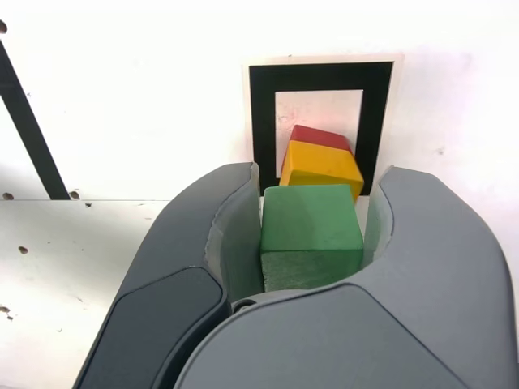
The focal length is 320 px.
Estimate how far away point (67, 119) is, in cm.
24.6
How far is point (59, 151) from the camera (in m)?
0.261
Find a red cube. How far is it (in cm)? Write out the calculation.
Location: (320, 138)
Edge pixels: (291, 132), (349, 144)
Size in the image = √((349 − 291)² + (144 − 132)²) = 59 px
Actual size ≈ 4.4 cm
Distance from the camera = focal length × actual size / size in the image = 320 × 4.4 / 59 = 23.9 cm
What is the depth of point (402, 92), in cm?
22.1
